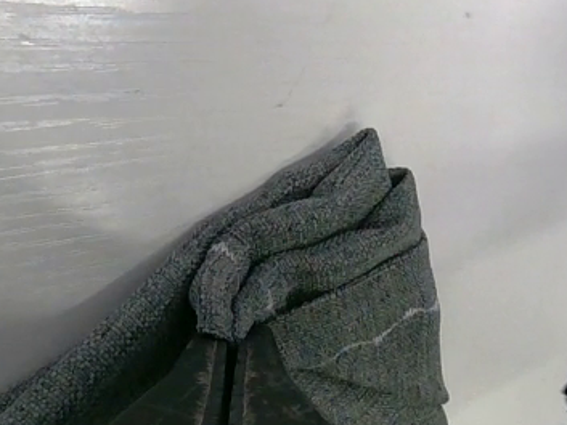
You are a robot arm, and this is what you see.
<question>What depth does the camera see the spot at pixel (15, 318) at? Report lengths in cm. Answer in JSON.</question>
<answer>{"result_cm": 12.3}</answer>
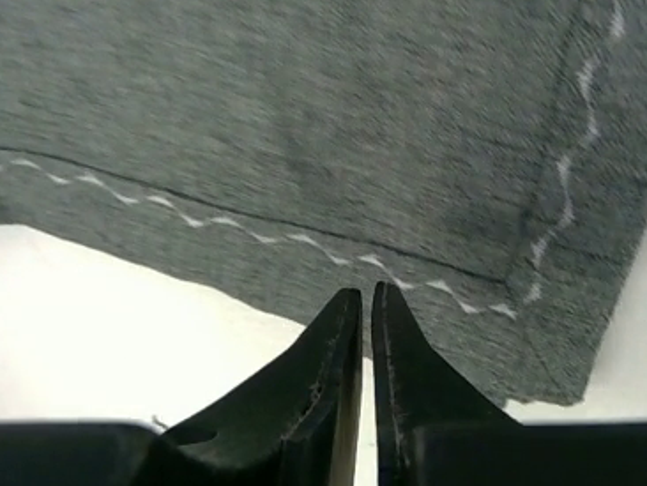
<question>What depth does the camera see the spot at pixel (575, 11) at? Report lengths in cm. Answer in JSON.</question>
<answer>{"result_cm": 13.3}</answer>
